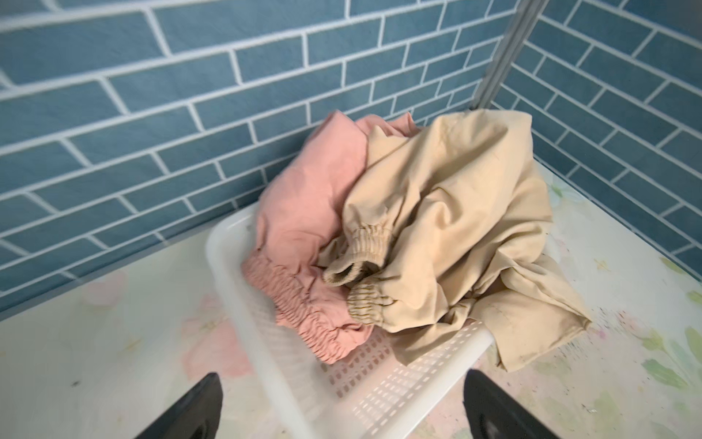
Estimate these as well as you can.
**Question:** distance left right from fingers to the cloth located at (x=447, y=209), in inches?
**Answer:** 4.4 inches right.

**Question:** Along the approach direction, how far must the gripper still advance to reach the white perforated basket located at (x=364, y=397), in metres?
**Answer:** Approximately 0.128 metres.

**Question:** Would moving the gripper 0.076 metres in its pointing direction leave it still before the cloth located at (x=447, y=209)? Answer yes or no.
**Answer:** Yes.

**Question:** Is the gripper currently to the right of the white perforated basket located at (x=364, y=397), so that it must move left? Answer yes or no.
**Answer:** No.

